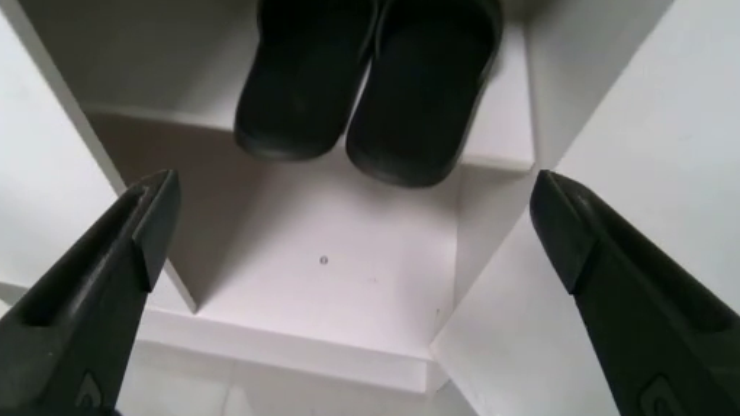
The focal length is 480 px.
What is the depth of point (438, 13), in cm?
32.1
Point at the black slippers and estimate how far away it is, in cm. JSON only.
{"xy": [364, 57], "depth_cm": 31.5}
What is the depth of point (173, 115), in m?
0.338
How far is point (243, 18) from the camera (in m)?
0.384
